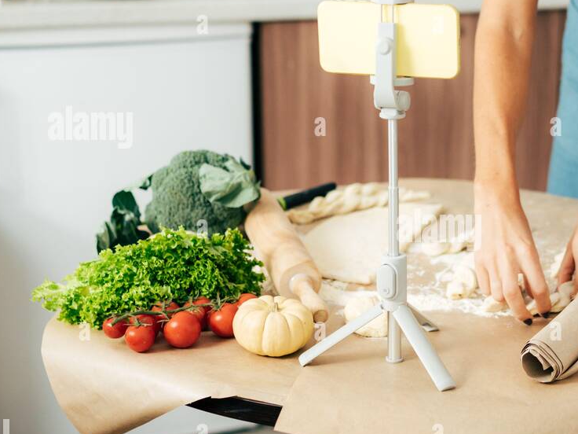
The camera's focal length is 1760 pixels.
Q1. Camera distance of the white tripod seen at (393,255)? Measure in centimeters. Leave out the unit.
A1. 179.1

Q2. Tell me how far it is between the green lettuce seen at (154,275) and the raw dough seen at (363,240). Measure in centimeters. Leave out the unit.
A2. 31.9

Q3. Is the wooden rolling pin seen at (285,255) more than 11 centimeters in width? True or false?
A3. False

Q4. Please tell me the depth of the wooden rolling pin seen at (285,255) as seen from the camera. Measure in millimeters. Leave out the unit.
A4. 1948

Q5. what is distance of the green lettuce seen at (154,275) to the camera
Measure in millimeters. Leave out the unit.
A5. 1859

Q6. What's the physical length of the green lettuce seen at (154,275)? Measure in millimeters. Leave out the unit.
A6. 239

